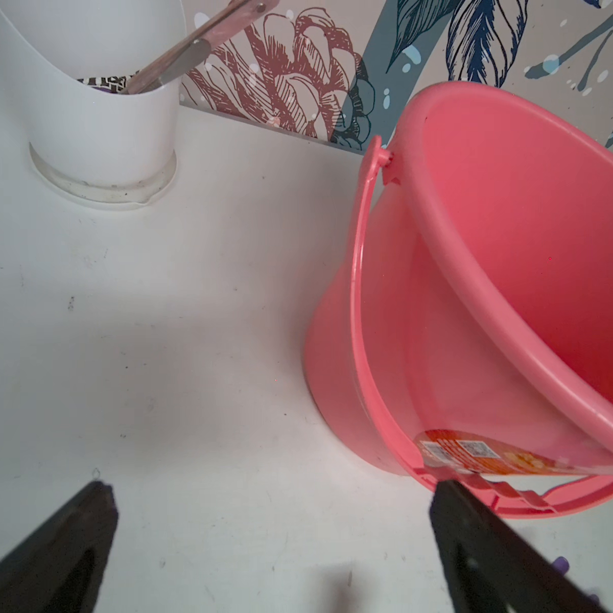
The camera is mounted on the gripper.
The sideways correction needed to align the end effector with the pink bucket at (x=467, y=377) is 76 mm right.
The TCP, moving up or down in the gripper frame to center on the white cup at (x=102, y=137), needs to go 74 mm up.
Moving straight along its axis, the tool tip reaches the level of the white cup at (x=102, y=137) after 193 mm.
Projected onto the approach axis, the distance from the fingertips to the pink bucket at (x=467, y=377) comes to 47 mm.
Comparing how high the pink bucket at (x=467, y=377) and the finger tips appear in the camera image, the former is higher.
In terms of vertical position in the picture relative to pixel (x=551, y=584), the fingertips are further up.
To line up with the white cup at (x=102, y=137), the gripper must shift left.
